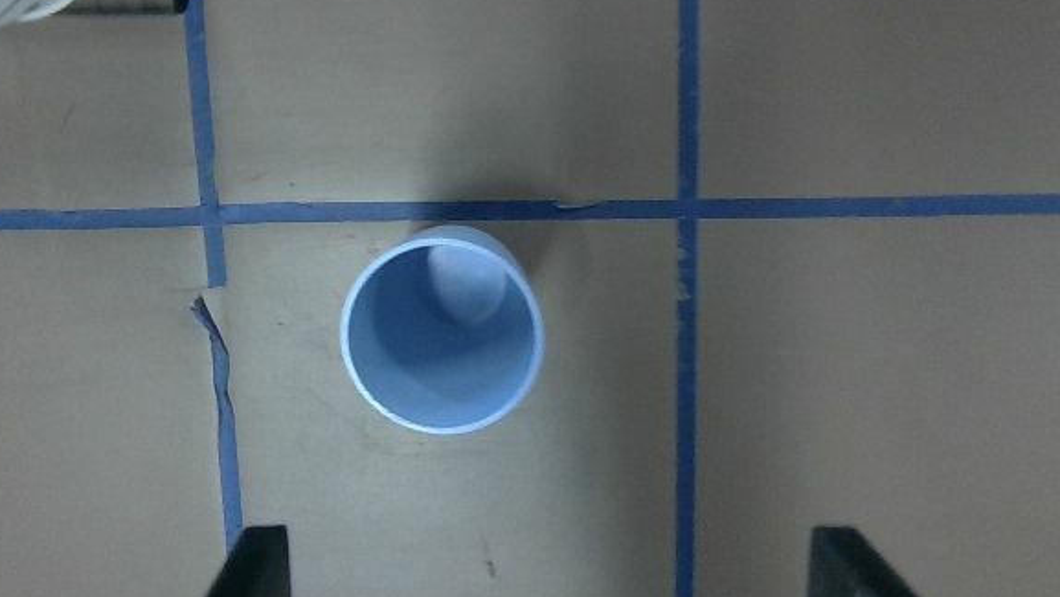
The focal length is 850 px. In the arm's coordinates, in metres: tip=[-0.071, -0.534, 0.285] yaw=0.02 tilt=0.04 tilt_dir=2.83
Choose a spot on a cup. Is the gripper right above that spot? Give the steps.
Cup: at (441, 318)
Spot straight below the gripper: (527, 339)
Gap right in the image: about -0.043 m
Gap up in the image: about -0.011 m (measured in the arm's xy plane; from this camera angle, the point appears above the landing spot)
Image right, in the arm's axes = (cos(yaw), sin(yaw)) = (cos(0.02), sin(0.02)) = (1.000, 0.020)
Image up, in the arm's axes = (-sin(yaw), cos(yaw)) = (-0.020, 1.000)
Move = gap right * image right + gap up * image up = -0.043 * (1.000, 0.020) + (-0.011) * (-0.020, 1.000) = (-0.043, -0.012) m
New position = tip + move = (-0.071, -0.534) + (-0.043, -0.012) = (-0.114, -0.546) m
Distance to move = sqrt((-0.043)^2 + (-0.012)^2) = 0.045 m
Lined up (within 0.02 m)? 0.045 >= 0.02, so no
